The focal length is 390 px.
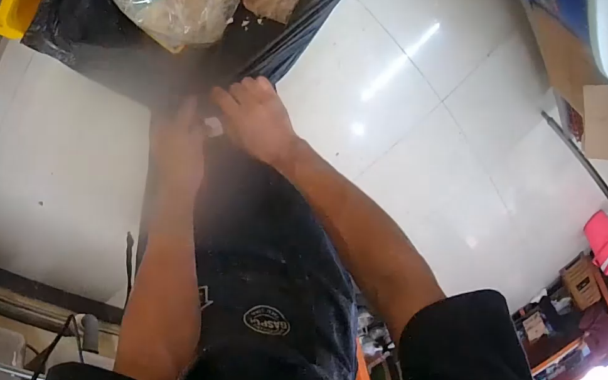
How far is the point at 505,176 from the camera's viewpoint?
183.0 cm

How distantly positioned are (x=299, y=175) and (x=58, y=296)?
1.49 metres

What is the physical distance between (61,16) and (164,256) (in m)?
0.33

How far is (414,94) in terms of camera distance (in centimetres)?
130.2

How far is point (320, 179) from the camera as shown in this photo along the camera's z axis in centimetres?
45.4

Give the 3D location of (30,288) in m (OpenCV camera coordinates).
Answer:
(-1.131, 0.437, 1.309)

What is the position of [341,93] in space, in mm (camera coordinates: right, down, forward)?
(129, -296, 1196)

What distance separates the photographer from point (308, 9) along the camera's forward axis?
45.5cm

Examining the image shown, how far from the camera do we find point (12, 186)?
1068 mm

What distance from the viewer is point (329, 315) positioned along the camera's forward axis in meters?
0.48

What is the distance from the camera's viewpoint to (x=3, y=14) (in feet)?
1.05

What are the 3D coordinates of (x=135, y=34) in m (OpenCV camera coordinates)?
(-0.237, -0.234, 0.502)

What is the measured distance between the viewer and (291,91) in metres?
1.15

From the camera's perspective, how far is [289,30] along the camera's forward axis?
46.3 cm

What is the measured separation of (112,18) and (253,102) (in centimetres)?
24.4
